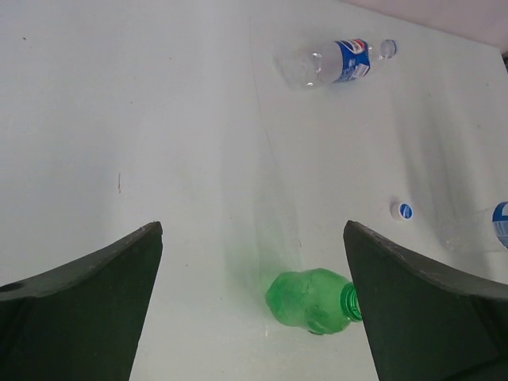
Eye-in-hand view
Question: Quick one: lateral offset from the jaws to the green bottle near column 316, row 301?
Options: left: 6 cm | right: 6 cm
Answer: right: 6 cm

Question: Ignoring left-right and up-down, how far ahead of the fingers along the approach axis is the blue label near column 355, row 61?
Options: 27 cm | 40 cm | 60 cm
Answer: 40 cm

Question: how far is the hand from the white cap near column 401, row 210 at the finger tips
Options: 26 cm | 41 cm
Answer: 41 cm

Question: If the hand keeps moving straight where it points, how far until the fingertips are level with the green bottle near column 316, row 301, in centimeters? A rough figure will do.
Answer: 2 cm.

Question: Could you tell me how far to the left or right the blue label near column 355, row 61 is from the fingers?
Options: right: 16 cm | left: 16 cm
Answer: right: 16 cm

